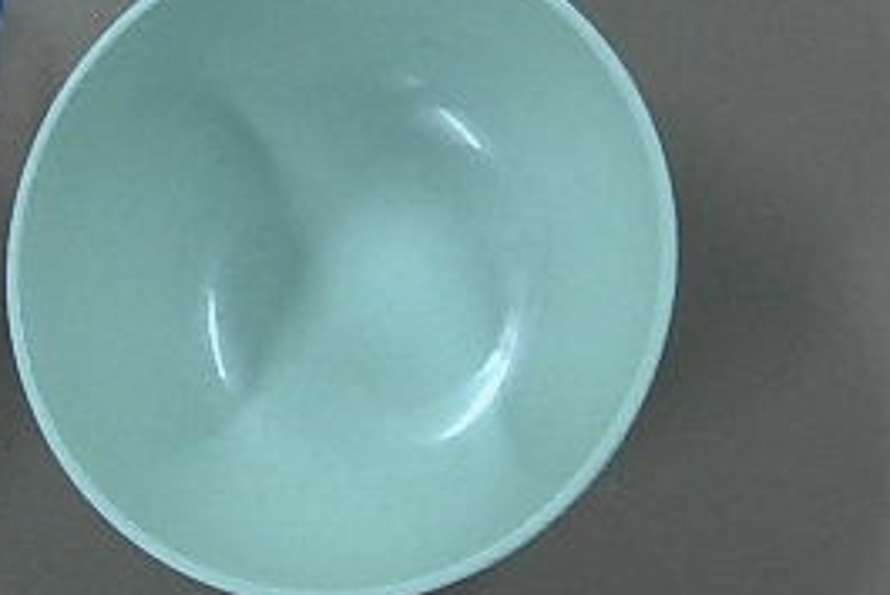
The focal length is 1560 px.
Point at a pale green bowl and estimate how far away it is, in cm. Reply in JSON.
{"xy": [347, 236], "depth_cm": 35.8}
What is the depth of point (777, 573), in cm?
33.3
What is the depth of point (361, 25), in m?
0.34
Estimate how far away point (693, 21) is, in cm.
35.6
